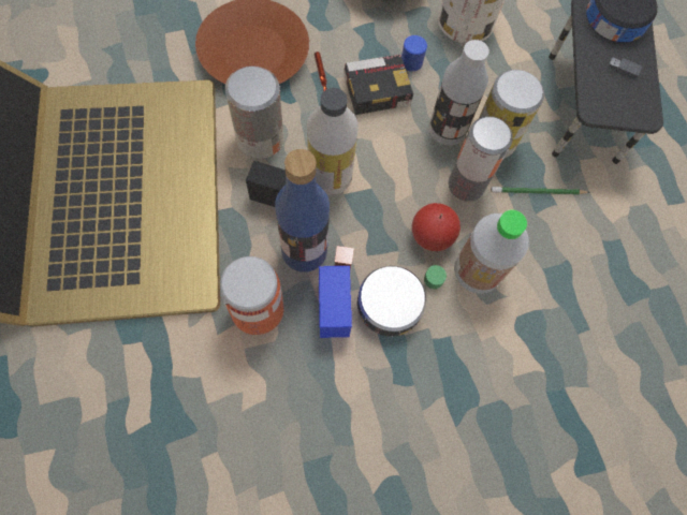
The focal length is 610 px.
The block at (335, 302) is how far from the camera?
Options: 72.3 cm | 126.6 cm
Answer:
72.3 cm
What's the z-distance of the bottle at (333, 141) from the camera?
Options: 71.3 cm | 101.0 cm | 50.3 cm
Answer:
71.3 cm
How far away does the spot at (42, 268) sit from the point where this was shot?
Options: 76.6 cm | 126.0 cm | 28.3 cm | 46.6 cm
Answer:
76.6 cm
Work out how far the can at (514, 102) is from the camera's viewpoint.
Options: 49.5 cm | 174.4 cm | 75.4 cm | 114.7 cm
Answer:
75.4 cm
From where this photo was taken, how far away is the jar at (252, 295)?
Options: 131.5 cm | 262.1 cm | 66.0 cm
Answer:
66.0 cm
